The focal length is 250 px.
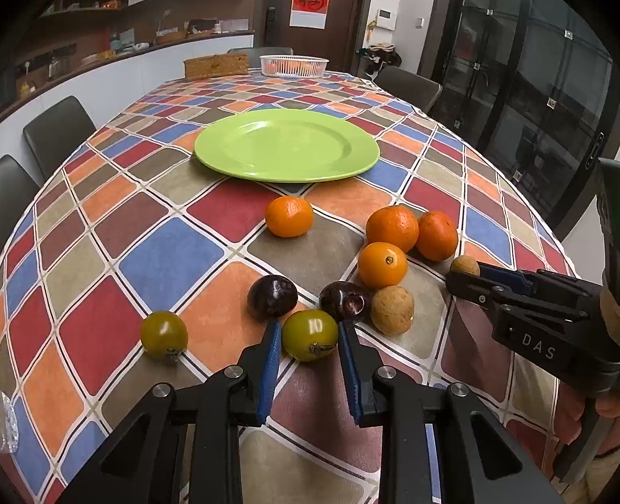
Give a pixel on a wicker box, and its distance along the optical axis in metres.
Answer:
(216,65), 0.680 metres

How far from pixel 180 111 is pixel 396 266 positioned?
0.507 m

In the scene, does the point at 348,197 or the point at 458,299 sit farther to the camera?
the point at 348,197

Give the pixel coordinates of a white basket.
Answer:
(293,65)

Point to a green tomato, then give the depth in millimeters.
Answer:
(309, 339), 108 millimeters

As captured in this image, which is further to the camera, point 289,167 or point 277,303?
point 289,167

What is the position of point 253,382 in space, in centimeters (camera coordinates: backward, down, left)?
(-7.1, 4.3, 1.9)

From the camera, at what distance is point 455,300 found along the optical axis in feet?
0.527

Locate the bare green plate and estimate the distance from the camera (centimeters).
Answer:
[287, 146], 27.8 centimeters

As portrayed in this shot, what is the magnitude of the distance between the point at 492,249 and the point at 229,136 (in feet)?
1.103

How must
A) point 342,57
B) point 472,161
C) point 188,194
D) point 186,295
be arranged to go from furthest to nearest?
point 342,57 > point 472,161 > point 188,194 > point 186,295

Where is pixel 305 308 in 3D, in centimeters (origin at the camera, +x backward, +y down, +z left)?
(-14.6, 3.4, 0.3)

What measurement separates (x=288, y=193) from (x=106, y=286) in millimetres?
175

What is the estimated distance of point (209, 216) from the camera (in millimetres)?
190

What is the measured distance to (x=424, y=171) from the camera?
0.963 ft

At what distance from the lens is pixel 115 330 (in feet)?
0.381

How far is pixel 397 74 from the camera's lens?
0.690 metres

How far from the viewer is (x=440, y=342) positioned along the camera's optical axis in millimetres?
137

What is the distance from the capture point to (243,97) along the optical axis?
0.459m

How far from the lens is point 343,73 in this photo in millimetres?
953

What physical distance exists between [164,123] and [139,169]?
185mm
